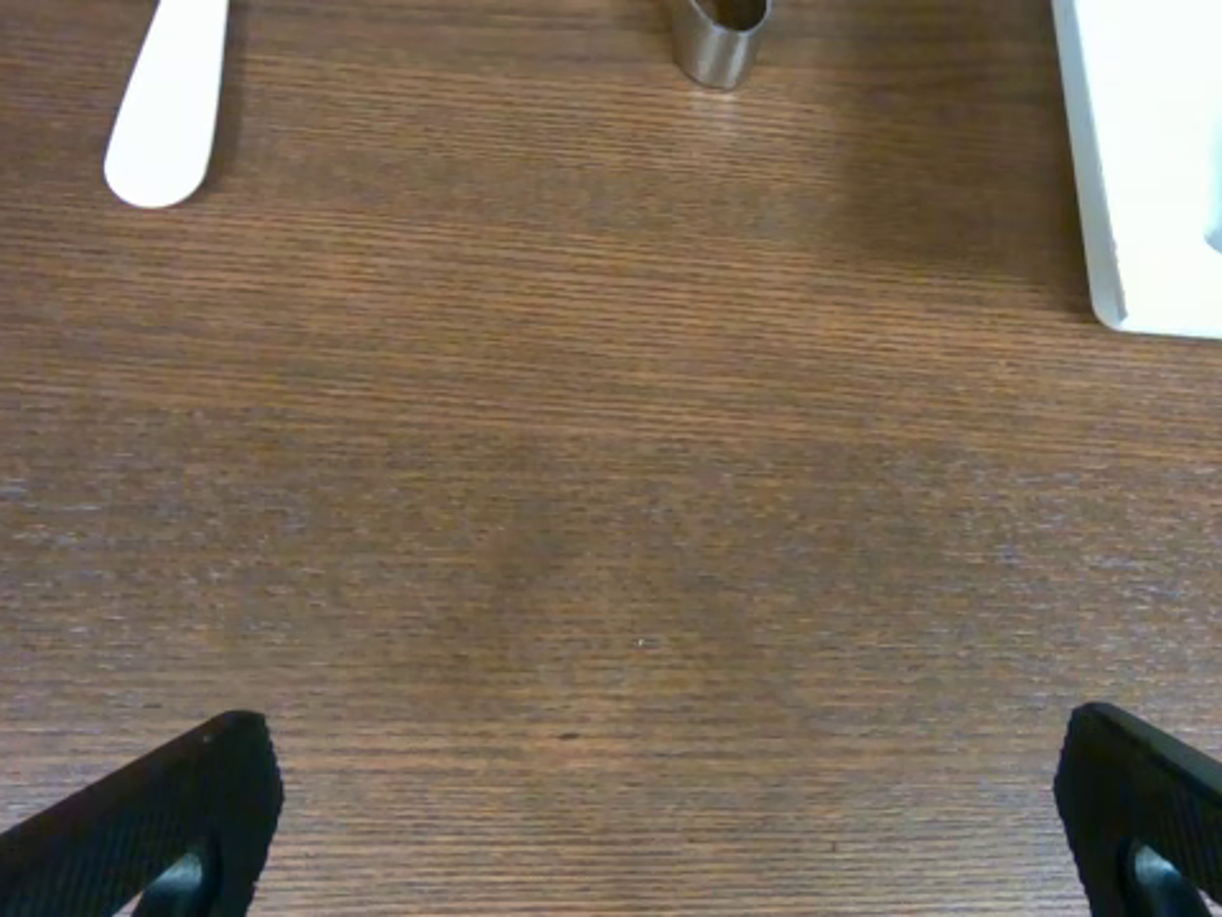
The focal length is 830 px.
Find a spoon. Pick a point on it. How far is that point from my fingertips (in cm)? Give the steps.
Where the fingertips would meet: pixel (665, 754), depth ≈ 9.5 cm
Spoon: pixel (159, 149), depth ≈ 19.1 cm
Forward = object depth − fingertip depth = 19.1 − 9.5 = 9.6 cm
Right of the fingertips ≈ -11.9 cm
Down from the fingertips ≈ -10.7 cm
Straight-line distance = √(forward² + right² + down²) = √(9.6² + (-11.9)² + (-10.7)²) = 18.7 cm
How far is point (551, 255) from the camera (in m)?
0.196
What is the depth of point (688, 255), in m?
0.199
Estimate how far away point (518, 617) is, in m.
0.171
